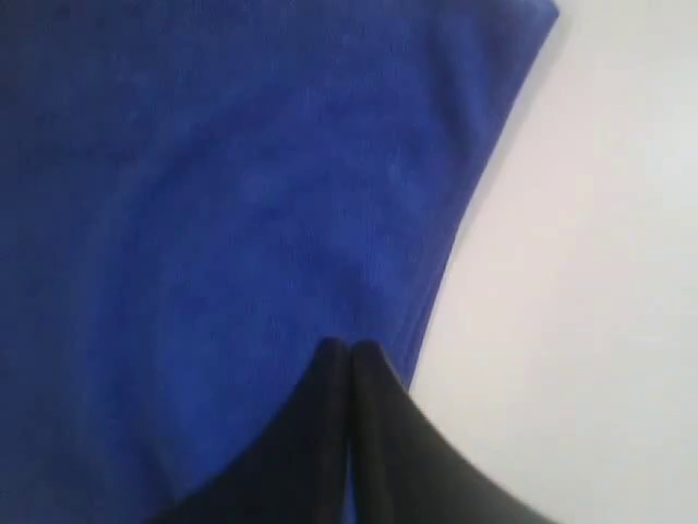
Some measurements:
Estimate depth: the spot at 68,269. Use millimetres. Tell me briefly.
That's 242 millimetres.

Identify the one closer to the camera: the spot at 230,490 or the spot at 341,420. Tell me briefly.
The spot at 230,490, I think.

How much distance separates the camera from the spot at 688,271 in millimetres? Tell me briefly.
I'd say 222 millimetres.

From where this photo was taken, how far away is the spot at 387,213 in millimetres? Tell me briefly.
It's roughly 234 millimetres from the lens.

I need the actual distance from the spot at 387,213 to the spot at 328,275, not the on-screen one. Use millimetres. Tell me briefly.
About 37 millimetres.

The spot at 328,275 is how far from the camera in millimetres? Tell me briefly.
Around 233 millimetres.

